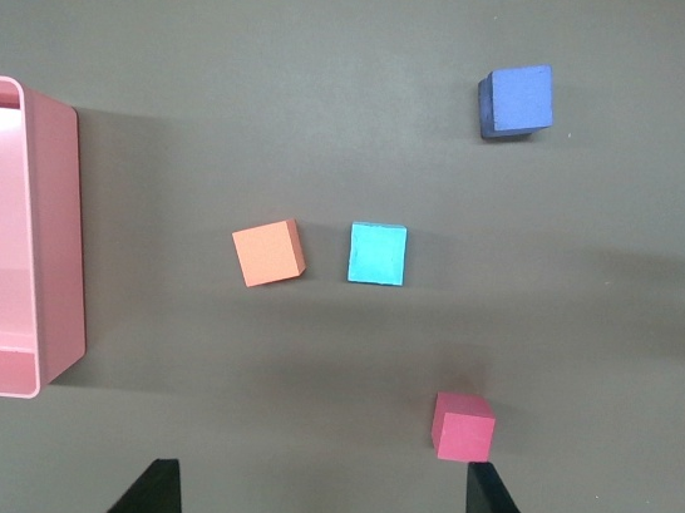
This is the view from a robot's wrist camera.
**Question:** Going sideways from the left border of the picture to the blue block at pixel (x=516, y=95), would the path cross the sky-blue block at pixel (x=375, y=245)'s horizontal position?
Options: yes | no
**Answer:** yes

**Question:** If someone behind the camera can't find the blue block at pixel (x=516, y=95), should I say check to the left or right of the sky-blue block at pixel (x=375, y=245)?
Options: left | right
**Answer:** right

